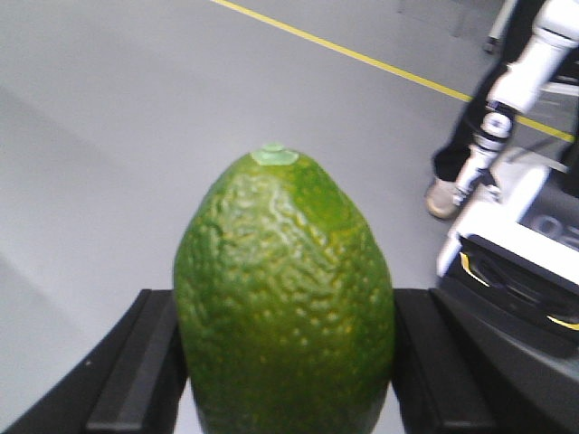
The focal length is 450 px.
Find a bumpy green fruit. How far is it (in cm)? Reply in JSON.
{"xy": [285, 281], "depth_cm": 9.3}
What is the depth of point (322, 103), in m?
2.040
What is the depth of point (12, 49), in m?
2.228
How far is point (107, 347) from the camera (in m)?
0.093
